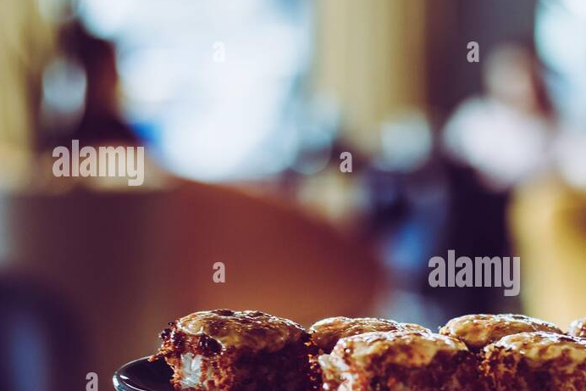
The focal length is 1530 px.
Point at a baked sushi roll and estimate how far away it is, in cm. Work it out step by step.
Pixel: (398, 377)
Edge pixels: (320, 376), (477, 379)
Size in the image = sqrt((477 - 320)**2 + (379 - 376)**2) = 157 px
True size ~ 4.5 cm
Distance = focal length * true size / size in the image = 1530 * 4.5 / 157 = 43.9 cm
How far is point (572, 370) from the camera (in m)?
0.45
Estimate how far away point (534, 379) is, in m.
0.45
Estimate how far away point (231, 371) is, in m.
0.46
